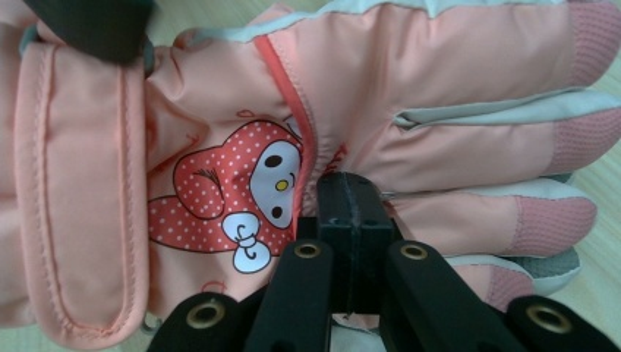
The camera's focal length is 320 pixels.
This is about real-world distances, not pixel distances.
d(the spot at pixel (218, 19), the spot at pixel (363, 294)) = 21.2 centimetres.
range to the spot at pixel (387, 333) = 7.4 centimetres.
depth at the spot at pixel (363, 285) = 7.8 centimetres.
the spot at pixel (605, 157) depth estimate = 14.5 centimetres.
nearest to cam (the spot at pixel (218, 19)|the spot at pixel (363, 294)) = The spot at pixel (363, 294).
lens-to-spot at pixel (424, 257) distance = 6.8 centimetres.
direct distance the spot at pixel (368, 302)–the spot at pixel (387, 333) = 0.8 centimetres.
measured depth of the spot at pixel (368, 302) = 7.9 centimetres.
